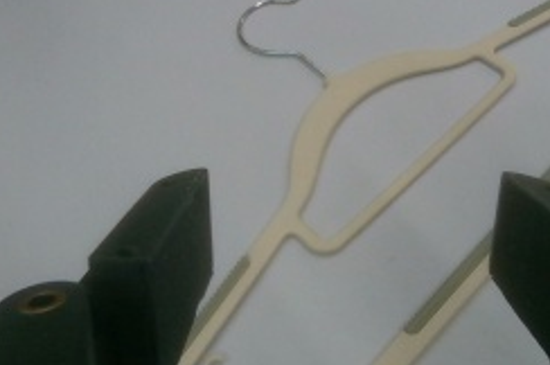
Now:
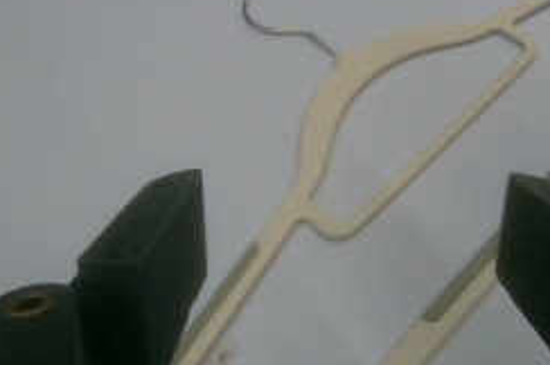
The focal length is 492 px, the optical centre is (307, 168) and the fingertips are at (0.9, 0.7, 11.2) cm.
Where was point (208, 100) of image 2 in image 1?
[202, 117]
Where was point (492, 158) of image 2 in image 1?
[474, 176]
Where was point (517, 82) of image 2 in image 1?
[498, 105]
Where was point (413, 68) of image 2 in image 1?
[399, 91]
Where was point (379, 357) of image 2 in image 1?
out of view
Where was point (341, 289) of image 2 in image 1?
[327, 302]
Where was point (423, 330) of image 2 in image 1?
[404, 341]
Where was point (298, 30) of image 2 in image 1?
[290, 52]
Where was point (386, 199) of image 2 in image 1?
[372, 216]
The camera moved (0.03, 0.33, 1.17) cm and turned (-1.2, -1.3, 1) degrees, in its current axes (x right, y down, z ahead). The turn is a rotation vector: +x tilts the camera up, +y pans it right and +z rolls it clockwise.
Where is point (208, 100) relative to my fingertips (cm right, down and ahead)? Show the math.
Match in image 1: (202, 117)
Lens distortion: small
Corrected for the turn = (202, 117) rotated by (1.2, 1.3, -1) degrees = (212, 109)
Parallax in y = 109 - 100 = 9 px, too small to triangulate
Depth by eye ~ 26.0 cm
Right of the camera = (x - centre x) * depth / focal length = (208 - 307) * 26.0 / 492 = -5.2 cm
Down from the camera = (y - centre y) * depth / focal length = (100 - 168) * 26.0 / 492 = -3.6 cm
From the fingertips = (right, down, depth) - fingertips = (-5.2, -3.6, 26.0) - (0.9, 0.7, 11.2) = (-6.1, -4.3, 14.8) cm
Would the fingertips close on that exact spot? no
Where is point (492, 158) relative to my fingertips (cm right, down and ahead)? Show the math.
Match in image 1: (474, 176)
Lens distortion: small
Corrected for the turn = (474, 176) rotated by (1.2, 1.3, -1) degrees = (487, 163)
Parallax in x = 487 - 492 = -5 px, too small to triangulate
Depth by eye ~ 22.9 cm
Right of the camera = (x - centre x) * depth / focal length = (492 - 307) * 22.9 / 492 = 8.6 cm
Down from the camera = (y - centre y) * depth / focal length = (158 - 168) * 22.9 / 492 = -0.5 cm
From the fingertips = (right, down, depth) - fingertips = (8.6, -0.5, 22.9) - (0.9, 0.7, 11.2) = (7.7, -1.2, 11.7) cm
Would the fingertips close on that exact spot? no
